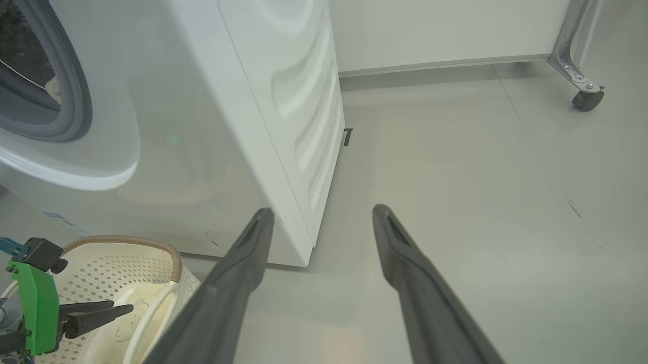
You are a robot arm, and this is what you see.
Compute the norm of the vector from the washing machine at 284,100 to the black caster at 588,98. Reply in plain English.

The Euclidean distance from the washing machine at 284,100 to the black caster at 588,98 measures 75.0 centimeters.

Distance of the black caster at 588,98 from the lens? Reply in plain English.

The black caster at 588,98 has a depth from the camera of 57.9 centimeters.

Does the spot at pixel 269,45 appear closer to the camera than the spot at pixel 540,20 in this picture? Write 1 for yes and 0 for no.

1

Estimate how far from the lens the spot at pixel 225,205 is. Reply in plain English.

The depth of the spot at pixel 225,205 is 31.8 centimeters.

